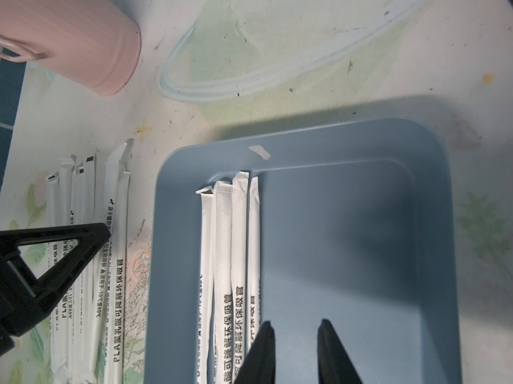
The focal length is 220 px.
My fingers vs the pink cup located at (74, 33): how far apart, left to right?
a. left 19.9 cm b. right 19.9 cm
a.
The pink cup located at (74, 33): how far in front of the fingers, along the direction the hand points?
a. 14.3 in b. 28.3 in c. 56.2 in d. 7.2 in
d.
